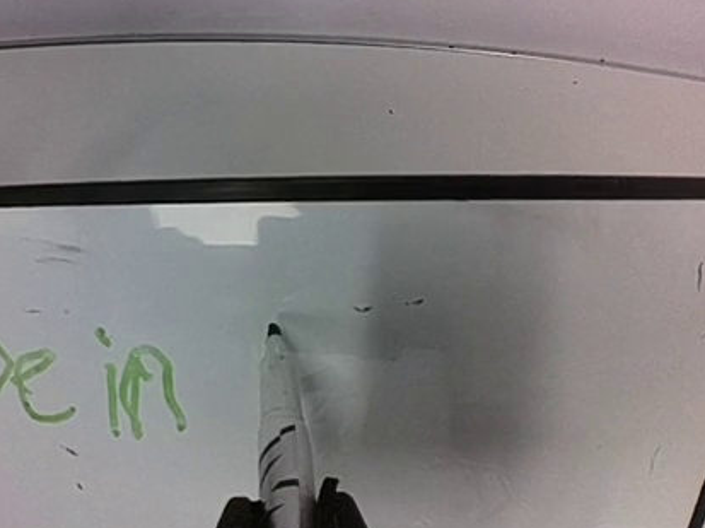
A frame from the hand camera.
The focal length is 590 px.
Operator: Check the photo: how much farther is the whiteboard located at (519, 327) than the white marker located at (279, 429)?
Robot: The additional distance from the camera to the whiteboard located at (519, 327), beyond the white marker located at (279, 429), is 35 millimeters.
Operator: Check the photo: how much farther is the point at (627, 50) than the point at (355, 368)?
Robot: The additional distance from the camera to the point at (627, 50), beyond the point at (355, 368), is 360 millimeters.
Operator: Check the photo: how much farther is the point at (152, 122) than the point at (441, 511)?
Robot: The additional distance from the camera to the point at (152, 122), beyond the point at (441, 511), is 318 millimeters.
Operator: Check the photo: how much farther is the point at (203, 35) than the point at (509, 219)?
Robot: The additional distance from the camera to the point at (203, 35), beyond the point at (509, 219), is 476 millimeters.
